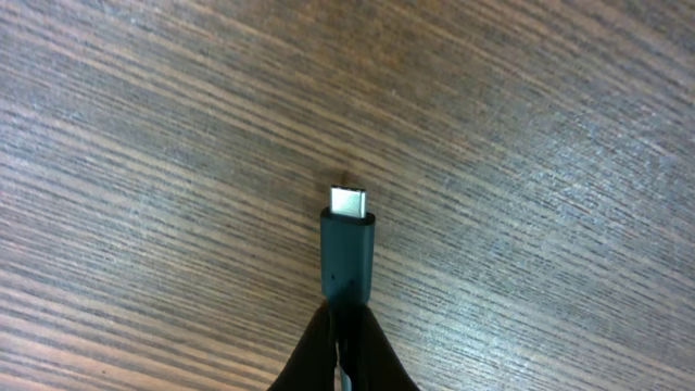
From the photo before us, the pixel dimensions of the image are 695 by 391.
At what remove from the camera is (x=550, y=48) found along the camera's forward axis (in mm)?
68

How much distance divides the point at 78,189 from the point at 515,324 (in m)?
0.115

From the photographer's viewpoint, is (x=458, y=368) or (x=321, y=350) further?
(x=458, y=368)

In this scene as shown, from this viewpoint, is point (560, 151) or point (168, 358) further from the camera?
point (168, 358)

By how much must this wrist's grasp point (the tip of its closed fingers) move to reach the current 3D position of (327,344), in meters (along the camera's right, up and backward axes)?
(-0.003, 0.005, 0.024)

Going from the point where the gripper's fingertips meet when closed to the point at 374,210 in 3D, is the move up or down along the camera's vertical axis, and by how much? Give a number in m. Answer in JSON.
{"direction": "up", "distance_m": 0.031}

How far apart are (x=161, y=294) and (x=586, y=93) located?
0.111 metres

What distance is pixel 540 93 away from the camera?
0.236 feet

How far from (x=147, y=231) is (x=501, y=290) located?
0.296 feet

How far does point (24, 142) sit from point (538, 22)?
0.111 m

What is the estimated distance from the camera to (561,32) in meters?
0.067

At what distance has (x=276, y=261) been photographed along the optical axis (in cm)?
8.8

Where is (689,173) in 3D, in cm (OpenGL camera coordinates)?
(7.7, 0.5, -7.8)

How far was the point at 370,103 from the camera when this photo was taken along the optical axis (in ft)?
0.240

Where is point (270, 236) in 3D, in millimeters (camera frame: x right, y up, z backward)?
(-18, -10, -86)

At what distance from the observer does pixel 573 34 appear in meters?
0.067

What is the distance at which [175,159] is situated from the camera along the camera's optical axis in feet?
0.258

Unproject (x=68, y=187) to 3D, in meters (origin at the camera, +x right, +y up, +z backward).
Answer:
(-0.064, 0.002, -0.082)

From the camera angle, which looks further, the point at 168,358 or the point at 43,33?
the point at 168,358

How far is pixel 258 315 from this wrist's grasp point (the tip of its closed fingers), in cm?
2.3

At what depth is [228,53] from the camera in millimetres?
70

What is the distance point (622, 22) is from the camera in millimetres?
67

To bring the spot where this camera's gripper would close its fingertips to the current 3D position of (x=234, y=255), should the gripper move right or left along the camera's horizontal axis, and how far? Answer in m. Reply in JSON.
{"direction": "left", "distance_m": 0.027}

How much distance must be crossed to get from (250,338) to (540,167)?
0.086 metres
